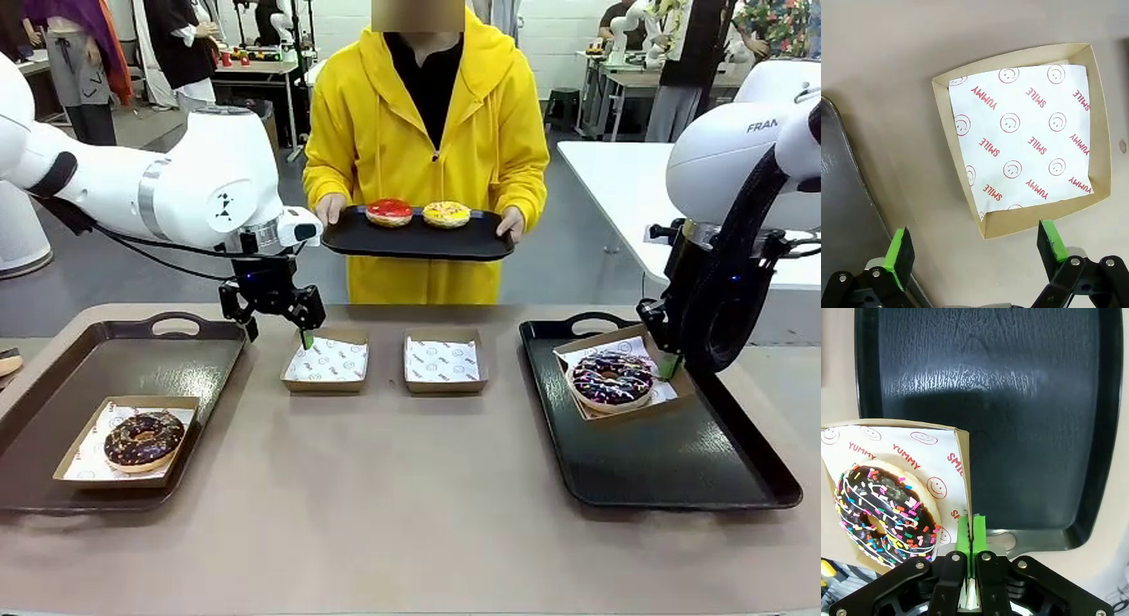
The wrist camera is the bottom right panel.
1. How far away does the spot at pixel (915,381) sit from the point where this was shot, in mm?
244 mm.
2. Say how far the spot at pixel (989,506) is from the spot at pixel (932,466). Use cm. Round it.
17 cm.
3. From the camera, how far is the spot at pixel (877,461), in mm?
139 mm.
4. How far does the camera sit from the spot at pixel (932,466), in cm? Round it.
14 cm.
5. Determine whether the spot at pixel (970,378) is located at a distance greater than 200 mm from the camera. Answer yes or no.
Yes.
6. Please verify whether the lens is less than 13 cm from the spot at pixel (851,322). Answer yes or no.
No.
